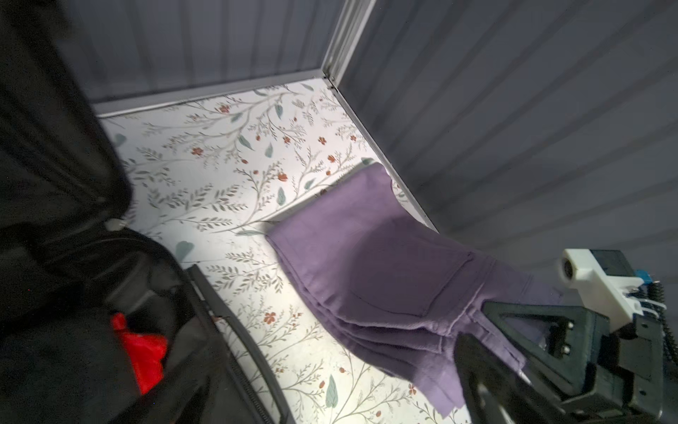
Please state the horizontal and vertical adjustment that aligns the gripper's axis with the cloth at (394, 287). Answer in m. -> right by 0.071 m, then down by 0.122 m
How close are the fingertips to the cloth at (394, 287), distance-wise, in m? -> 0.215 m
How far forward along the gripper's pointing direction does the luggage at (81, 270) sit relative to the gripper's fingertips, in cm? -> 9.9 cm
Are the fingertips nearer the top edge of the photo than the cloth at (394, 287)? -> no
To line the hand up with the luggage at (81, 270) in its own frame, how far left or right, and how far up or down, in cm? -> left by 21.4 cm, then down by 4.2 cm
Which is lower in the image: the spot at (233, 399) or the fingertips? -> the spot at (233, 399)
